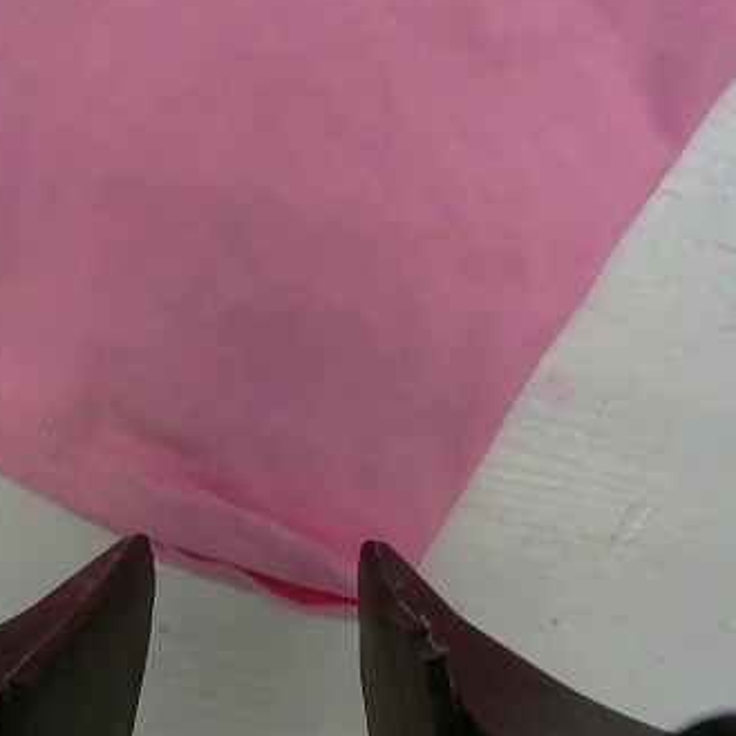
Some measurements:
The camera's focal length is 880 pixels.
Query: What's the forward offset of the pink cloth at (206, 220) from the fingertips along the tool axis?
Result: 0.073 meters
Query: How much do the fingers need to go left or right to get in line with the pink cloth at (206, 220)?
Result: 0.011 meters left
